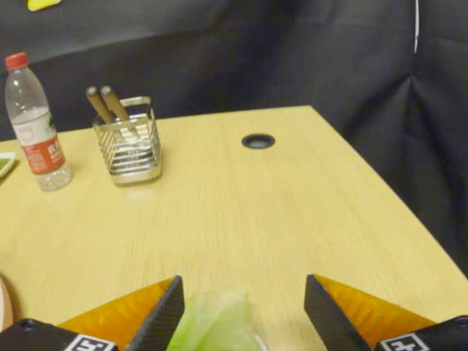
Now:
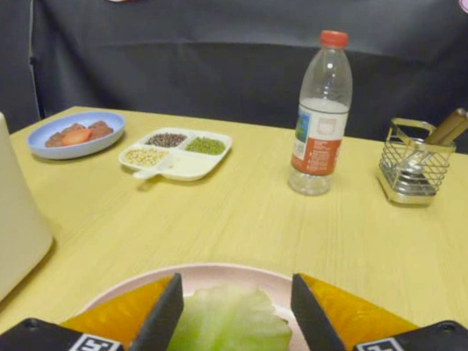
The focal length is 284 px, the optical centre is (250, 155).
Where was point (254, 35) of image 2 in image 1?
[42, 51]
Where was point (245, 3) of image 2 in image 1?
[36, 24]
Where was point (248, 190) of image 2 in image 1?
[10, 197]
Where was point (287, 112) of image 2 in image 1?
[83, 113]
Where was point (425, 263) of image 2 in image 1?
[112, 245]
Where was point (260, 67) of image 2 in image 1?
[51, 78]
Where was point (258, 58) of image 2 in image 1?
[48, 71]
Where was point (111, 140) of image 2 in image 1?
out of view
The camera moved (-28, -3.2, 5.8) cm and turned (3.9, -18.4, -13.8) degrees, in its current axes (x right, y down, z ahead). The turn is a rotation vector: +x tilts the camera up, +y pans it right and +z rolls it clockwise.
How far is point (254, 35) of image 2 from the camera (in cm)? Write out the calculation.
Match in image 1: (42, 51)
Lens distortion: too large to triangulate
Estimated depth ≈ 65.6 cm
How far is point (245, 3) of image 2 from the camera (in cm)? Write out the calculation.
Match in image 1: (36, 24)
Lens distortion: too large to triangulate
Estimated depth ≈ 62.5 cm
